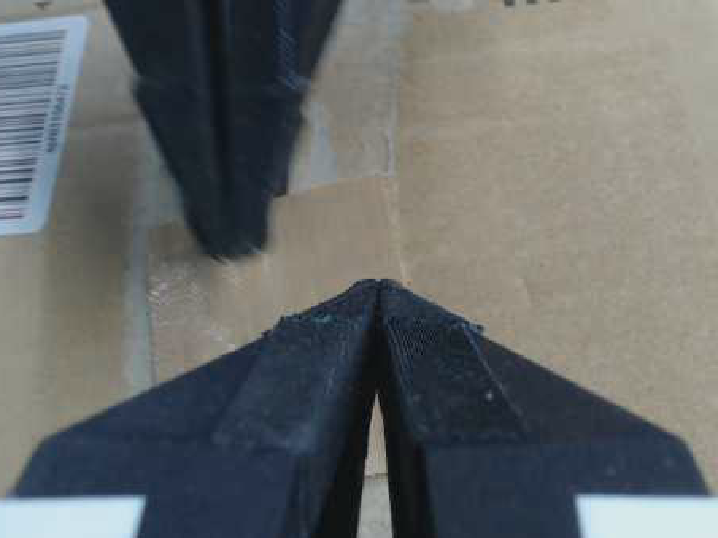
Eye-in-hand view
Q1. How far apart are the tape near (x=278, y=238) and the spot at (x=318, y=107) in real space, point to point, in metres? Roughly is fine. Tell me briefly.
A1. The distance is about 0.03m.

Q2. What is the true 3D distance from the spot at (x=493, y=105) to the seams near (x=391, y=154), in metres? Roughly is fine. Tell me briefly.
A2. Around 0.02m.

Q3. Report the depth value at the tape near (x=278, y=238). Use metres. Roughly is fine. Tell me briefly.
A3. It's about 0.19m away.

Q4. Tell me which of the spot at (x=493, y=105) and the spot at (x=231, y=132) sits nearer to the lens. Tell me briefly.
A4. It looks like the spot at (x=231, y=132) is nearer.

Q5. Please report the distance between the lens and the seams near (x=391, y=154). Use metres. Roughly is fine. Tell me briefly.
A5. Approximately 0.19m.

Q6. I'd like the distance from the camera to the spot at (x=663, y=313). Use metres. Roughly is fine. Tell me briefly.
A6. Its depth is about 0.17m.

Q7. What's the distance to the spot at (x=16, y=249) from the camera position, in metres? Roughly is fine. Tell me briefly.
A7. Maybe 0.19m.

